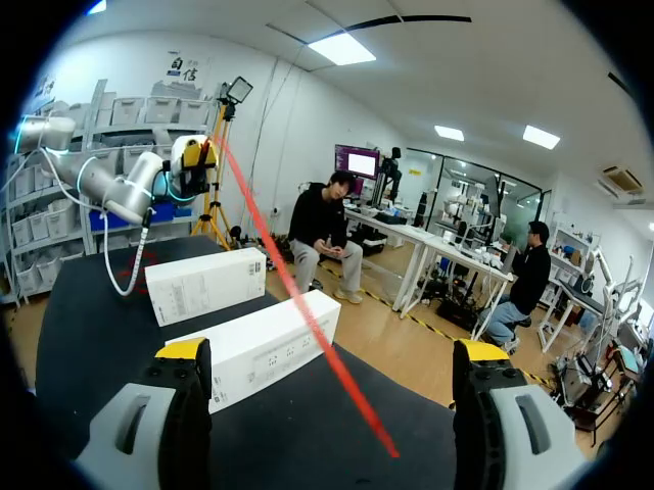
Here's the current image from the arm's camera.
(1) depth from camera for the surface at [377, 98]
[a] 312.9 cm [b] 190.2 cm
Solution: a
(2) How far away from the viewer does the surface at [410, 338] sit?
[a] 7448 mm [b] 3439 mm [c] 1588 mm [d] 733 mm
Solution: c
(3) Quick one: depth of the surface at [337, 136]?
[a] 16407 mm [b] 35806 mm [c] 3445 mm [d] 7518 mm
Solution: c
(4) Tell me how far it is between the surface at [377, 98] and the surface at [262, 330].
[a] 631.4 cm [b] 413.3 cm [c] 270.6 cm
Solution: b
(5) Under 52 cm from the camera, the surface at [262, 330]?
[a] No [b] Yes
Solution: b
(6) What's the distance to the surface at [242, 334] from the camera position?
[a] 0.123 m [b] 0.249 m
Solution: b
